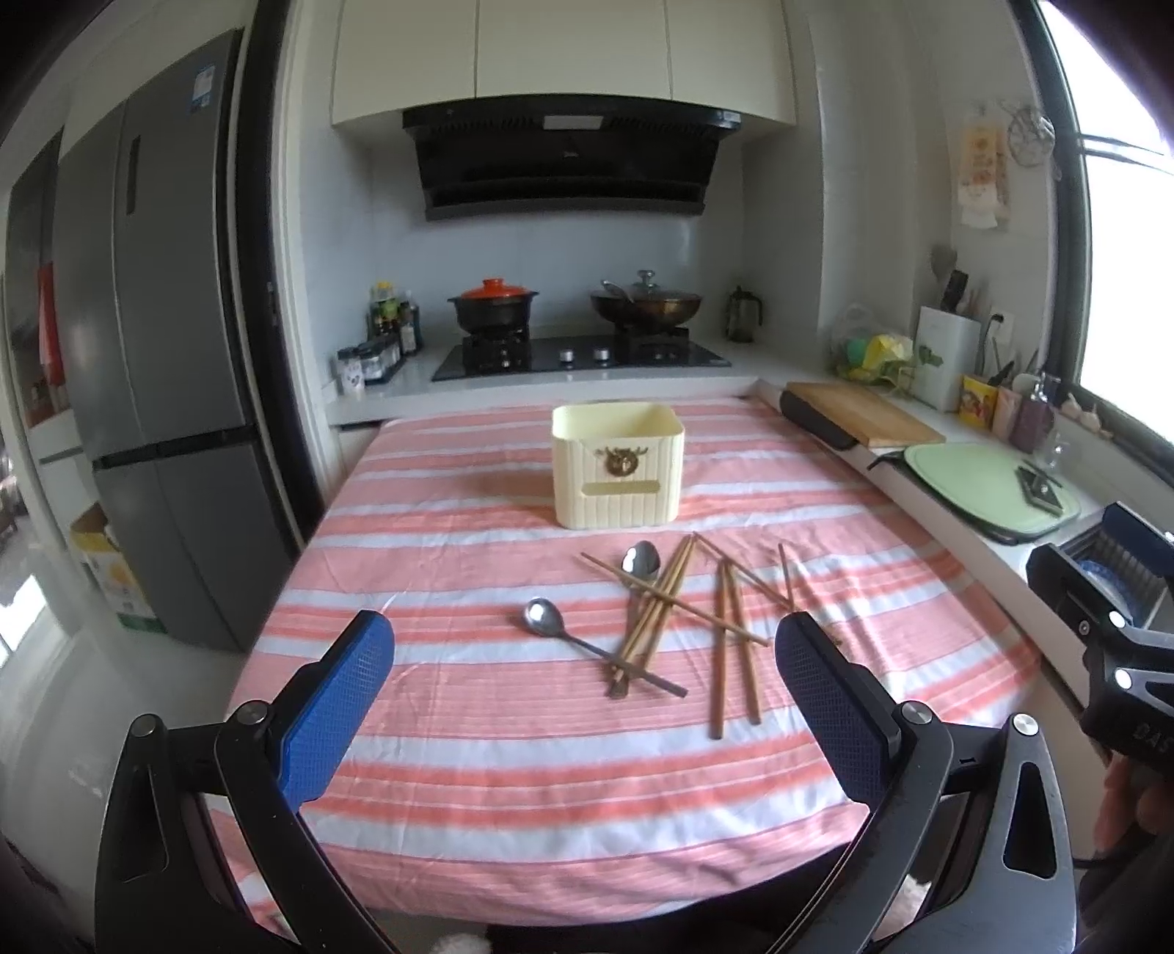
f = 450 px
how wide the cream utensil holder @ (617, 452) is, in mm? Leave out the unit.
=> 157
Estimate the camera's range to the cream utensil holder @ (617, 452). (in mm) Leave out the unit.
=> 528
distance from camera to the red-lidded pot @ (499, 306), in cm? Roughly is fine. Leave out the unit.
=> 110
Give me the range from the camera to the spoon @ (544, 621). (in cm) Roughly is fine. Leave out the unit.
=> 42
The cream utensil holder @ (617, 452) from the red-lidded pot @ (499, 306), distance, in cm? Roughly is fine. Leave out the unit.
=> 76
